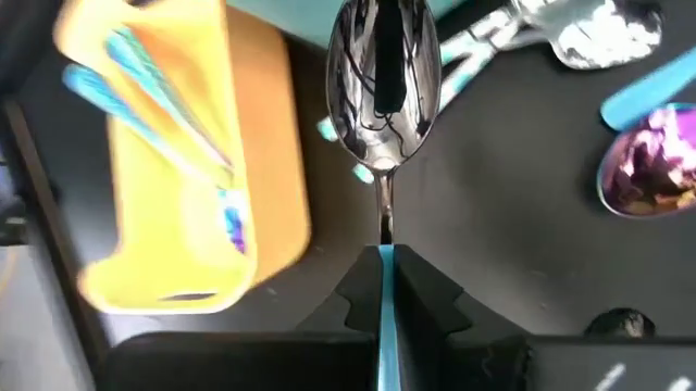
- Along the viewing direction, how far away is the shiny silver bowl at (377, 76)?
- That's 0.094 meters.
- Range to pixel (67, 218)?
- 0.376 meters.
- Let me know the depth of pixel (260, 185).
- Maybe 0.196 meters.
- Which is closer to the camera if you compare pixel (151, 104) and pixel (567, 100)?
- Should be pixel (567, 100).
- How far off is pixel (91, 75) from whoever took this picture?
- I'd estimate 0.252 meters.
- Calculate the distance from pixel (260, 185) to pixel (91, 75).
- I get 0.170 meters.
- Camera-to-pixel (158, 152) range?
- 0.287 meters from the camera.
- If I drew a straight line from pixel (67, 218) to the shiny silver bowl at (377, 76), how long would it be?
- Approximately 0.425 meters.
